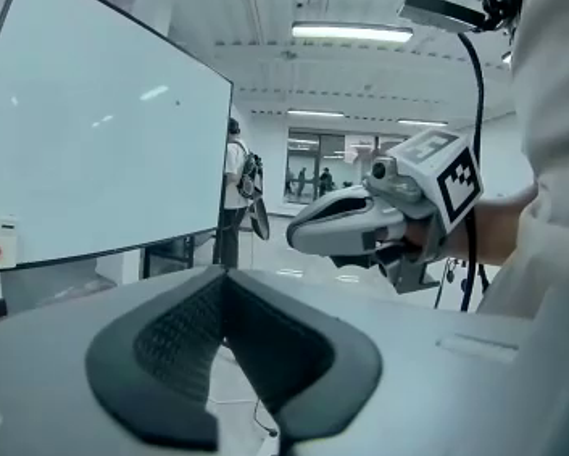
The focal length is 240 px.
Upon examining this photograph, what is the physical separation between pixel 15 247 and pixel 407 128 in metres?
5.806

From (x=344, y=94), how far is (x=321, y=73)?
106.8 centimetres

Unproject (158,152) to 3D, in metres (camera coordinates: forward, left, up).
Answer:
(0.861, 0.504, 0.290)

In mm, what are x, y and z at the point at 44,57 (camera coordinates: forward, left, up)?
(339, 642, 426)

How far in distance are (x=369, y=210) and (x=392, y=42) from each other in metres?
3.386

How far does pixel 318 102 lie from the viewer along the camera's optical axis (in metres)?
4.393

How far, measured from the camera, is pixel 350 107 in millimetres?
4452

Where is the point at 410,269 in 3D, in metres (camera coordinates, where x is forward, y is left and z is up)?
(0.264, -0.132, -0.048)

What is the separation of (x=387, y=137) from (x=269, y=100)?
2.533 metres

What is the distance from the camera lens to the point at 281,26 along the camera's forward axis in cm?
216.8

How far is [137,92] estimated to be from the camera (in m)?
0.679

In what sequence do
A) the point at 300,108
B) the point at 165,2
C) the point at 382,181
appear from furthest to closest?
1. the point at 300,108
2. the point at 165,2
3. the point at 382,181

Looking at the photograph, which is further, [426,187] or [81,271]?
[81,271]

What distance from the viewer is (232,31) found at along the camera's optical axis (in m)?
2.257

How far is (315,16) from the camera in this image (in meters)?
1.986

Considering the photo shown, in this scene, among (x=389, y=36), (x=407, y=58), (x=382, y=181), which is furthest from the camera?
(x=407, y=58)

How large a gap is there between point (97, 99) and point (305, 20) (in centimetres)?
252.0

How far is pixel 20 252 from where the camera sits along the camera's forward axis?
453 millimetres

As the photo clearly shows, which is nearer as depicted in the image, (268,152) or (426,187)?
(426,187)

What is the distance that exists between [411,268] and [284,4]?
2.665m

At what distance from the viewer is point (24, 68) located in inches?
12.00

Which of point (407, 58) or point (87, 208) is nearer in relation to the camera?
point (87, 208)

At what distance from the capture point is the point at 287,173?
4.777 meters
